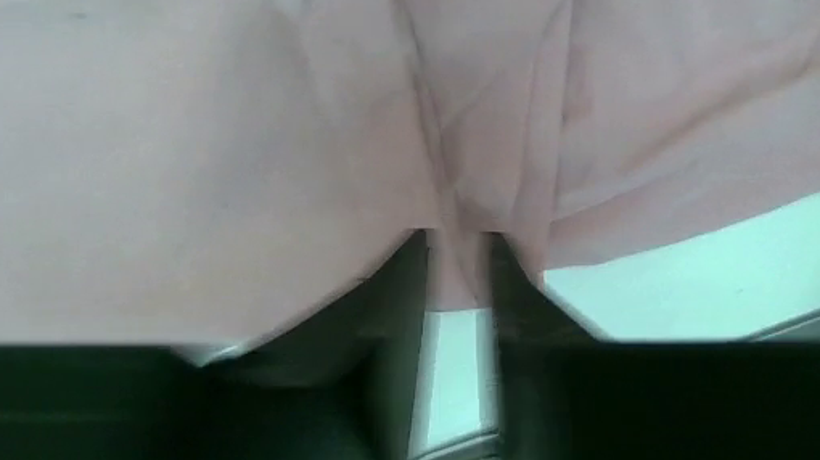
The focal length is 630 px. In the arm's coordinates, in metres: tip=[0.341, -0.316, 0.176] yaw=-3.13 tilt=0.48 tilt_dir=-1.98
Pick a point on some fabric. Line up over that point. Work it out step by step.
Fabric: at (301, 21)
Going straight down, the gripper lands at: (400, 67)
Gap right in the picture ≈ -0.042 m
Gap up in the picture ≈ 0.020 m
Picture right, in the arm's axes = (cos(yaw), sin(yaw)) = (cos(-3.13), sin(-3.13)) = (-1.000, -0.012)
Picture up, in the arm's axes = (-sin(yaw), cos(yaw)) = (0.012, -1.000)
Move = gap right · picture right + gap up · picture up = -0.042 · (-1.000, -0.012) + 0.020 · (0.012, -1.000) = (0.042, -0.019) m
New position = tip + move = (0.341, -0.316) + (0.042, -0.019) = (0.383, -0.335) m
Distance to move = √(0.042² + (-0.019)²) = 0.046 m
Lined up to begin with (within 0.02 m)? 0.046 ≥ 0.02, so no
